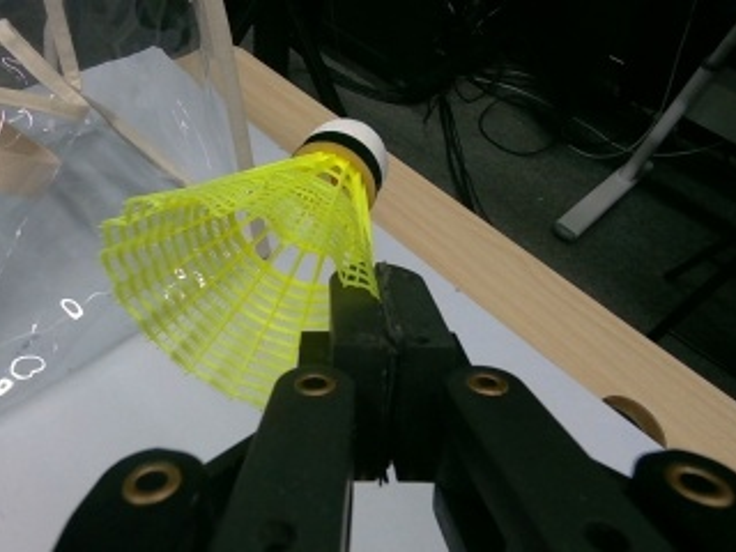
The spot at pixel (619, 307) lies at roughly 1.3 m from the camera.
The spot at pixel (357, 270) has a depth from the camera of 0.1 m.
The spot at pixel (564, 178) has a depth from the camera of 1.6 m.
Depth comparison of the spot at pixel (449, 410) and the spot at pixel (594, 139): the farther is the spot at pixel (594, 139).
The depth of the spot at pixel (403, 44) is 1.6 m.
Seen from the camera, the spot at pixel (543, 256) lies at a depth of 1.3 m.
